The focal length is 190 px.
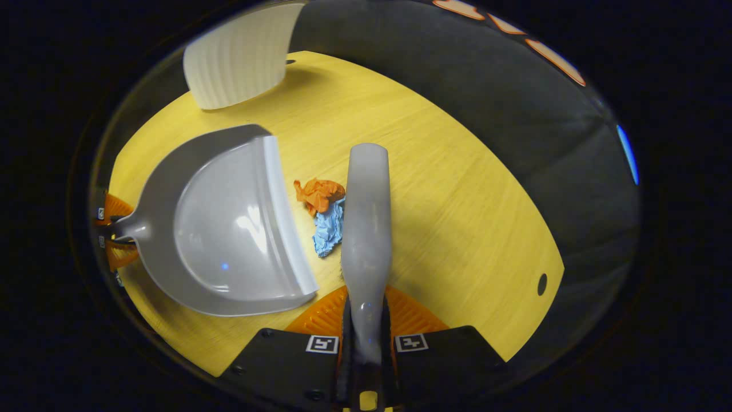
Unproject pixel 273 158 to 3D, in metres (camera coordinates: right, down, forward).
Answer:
(-0.096, -0.081, 0.180)

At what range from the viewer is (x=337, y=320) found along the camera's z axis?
89 millimetres

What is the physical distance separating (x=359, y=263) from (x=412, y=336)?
53 mm

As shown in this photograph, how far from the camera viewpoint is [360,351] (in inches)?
3.19

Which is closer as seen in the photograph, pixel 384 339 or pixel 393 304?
pixel 384 339

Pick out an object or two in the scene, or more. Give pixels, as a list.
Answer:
- broom (366,217)

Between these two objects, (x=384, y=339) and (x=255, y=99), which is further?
(x=255, y=99)

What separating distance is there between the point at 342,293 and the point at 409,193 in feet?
0.429

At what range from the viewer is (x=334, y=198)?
158mm

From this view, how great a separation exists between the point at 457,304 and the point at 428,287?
0.045 metres

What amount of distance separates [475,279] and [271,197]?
235 mm

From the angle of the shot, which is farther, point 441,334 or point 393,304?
point 393,304

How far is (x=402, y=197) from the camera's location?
188 millimetres

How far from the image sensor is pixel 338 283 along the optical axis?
152 mm

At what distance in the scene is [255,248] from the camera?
0.152 metres

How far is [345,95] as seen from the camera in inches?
9.31

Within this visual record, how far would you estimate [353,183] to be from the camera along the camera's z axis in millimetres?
126

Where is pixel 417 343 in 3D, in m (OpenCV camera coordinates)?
(0.024, 0.058, 0.062)
